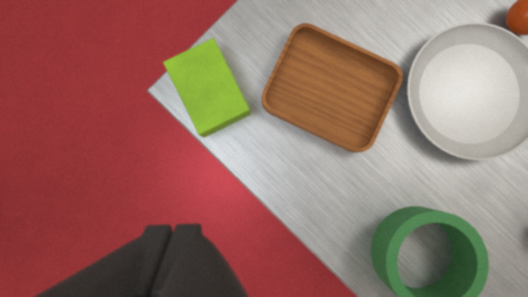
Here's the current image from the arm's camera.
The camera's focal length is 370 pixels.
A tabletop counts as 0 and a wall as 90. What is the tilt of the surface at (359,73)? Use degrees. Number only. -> 0
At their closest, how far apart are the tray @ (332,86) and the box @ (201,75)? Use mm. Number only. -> 16
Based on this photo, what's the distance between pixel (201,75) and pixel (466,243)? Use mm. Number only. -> 309
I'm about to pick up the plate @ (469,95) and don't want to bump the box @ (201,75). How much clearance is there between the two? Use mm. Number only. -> 166
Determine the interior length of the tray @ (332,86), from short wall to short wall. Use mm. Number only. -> 120
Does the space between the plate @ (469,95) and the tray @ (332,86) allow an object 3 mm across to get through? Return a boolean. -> true
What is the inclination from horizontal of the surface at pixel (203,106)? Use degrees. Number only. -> 0
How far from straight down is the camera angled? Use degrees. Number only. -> 3
